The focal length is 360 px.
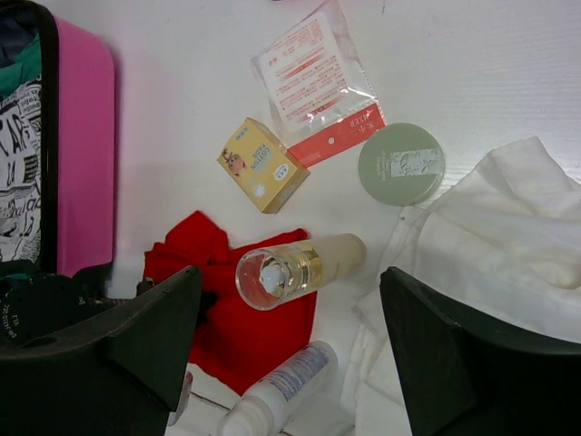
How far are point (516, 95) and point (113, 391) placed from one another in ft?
1.175

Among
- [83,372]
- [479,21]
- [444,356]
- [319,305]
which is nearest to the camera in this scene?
[83,372]

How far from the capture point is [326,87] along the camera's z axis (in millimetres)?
381

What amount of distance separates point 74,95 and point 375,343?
495 millimetres

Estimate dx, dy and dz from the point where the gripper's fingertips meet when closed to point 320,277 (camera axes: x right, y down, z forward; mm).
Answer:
(21, 21, 130)

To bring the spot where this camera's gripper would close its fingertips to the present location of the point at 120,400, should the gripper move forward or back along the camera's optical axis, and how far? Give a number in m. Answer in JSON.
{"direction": "back", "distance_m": 0.068}

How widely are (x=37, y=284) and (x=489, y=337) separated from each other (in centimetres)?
30.7

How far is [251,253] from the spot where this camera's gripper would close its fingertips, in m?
0.105

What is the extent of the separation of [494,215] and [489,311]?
79 mm

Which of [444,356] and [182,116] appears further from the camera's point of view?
[182,116]

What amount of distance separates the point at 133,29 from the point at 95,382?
602mm

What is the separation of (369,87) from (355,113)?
0.097 feet

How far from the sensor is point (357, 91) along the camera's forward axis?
37.0 centimetres

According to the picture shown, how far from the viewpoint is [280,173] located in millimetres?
385

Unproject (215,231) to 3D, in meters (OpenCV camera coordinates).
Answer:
(-0.105, 0.011, 0.462)

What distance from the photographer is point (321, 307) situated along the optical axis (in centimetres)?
40.3

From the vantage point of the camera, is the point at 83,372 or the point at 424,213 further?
the point at 424,213

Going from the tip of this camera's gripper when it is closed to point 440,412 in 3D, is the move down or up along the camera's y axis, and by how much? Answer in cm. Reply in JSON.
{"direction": "down", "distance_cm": 2.7}

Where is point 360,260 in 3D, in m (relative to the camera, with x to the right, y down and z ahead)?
(0.065, 0.038, 0.364)

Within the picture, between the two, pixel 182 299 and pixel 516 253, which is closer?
pixel 182 299

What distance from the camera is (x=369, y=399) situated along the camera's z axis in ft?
1.217

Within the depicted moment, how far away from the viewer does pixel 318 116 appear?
390mm

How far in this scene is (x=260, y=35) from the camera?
42.9cm

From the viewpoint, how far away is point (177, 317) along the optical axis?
0.120 m

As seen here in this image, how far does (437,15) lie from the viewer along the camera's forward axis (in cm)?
33.6

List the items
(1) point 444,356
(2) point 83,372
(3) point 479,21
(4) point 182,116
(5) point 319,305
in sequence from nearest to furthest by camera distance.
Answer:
(2) point 83,372, (1) point 444,356, (3) point 479,21, (5) point 319,305, (4) point 182,116

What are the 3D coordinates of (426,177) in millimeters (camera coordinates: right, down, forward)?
(116, -40, 320)
